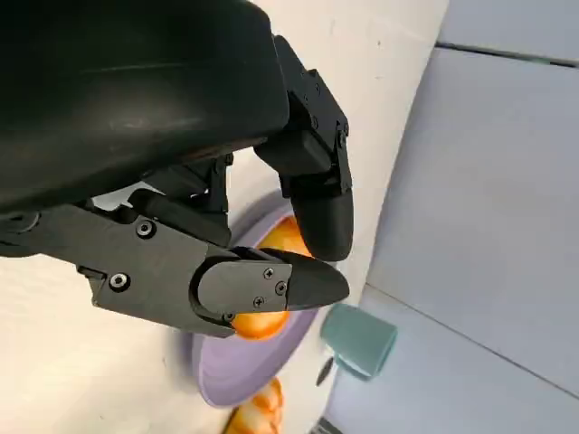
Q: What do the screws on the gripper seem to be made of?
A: Metal
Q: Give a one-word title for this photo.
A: Gripper
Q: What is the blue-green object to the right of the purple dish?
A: A cup
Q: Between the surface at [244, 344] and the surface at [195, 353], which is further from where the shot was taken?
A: The surface at [244, 344]
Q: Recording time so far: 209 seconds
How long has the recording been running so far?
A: The recording has been running for 209 seconds.
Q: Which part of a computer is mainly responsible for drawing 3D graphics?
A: The graphics card (GPU)
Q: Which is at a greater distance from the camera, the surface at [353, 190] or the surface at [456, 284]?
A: The surface at [456, 284]
